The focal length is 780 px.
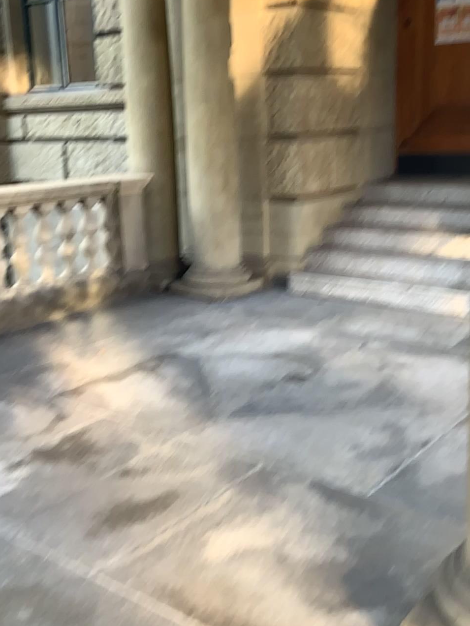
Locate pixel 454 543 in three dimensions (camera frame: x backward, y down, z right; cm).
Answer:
(-269, 77, 74)

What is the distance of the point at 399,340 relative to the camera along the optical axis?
4.84 meters

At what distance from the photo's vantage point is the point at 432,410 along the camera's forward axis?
12.6ft

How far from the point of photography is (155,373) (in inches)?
176

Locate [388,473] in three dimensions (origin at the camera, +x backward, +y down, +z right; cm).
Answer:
(-322, 65, 62)

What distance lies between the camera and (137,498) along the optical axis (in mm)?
3058

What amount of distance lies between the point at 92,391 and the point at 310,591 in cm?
207

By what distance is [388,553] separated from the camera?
2.65 m

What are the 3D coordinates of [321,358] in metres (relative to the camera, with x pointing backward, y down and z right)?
(-4.59, 0.27, 0.50)

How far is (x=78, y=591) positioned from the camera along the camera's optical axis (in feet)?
8.15

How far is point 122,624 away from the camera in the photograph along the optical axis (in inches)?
91.4

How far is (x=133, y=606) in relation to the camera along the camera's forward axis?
2410 mm

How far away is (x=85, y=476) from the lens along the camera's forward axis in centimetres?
325
